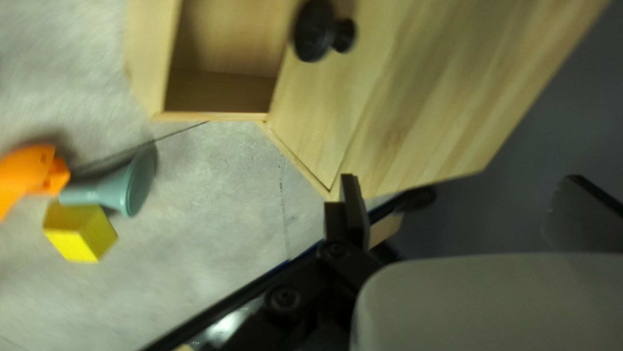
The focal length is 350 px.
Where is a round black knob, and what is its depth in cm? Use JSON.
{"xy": [321, 32], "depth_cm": 16.2}
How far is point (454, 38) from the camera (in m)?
0.177
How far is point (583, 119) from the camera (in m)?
0.453
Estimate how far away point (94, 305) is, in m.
0.369
